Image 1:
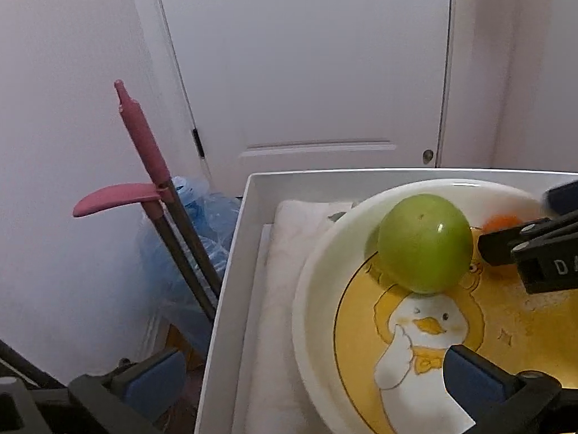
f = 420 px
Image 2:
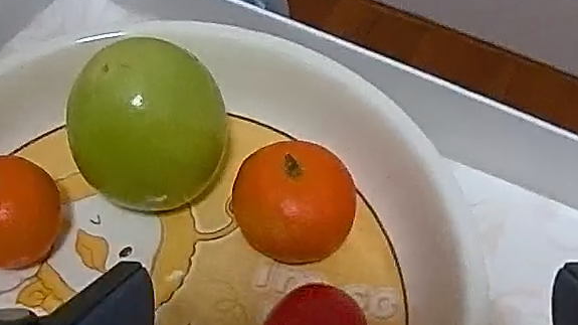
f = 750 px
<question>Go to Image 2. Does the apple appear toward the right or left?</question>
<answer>left</answer>
